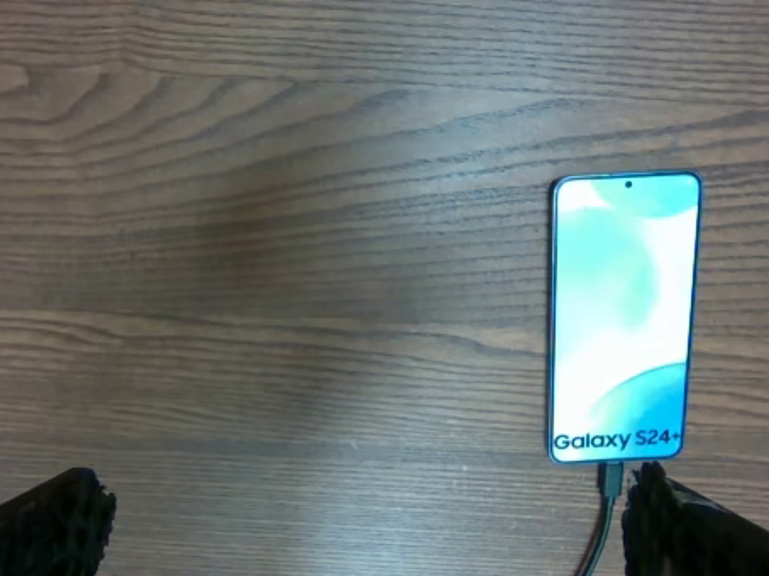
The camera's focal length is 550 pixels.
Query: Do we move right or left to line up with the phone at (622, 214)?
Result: right
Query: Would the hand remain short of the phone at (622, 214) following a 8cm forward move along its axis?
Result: yes
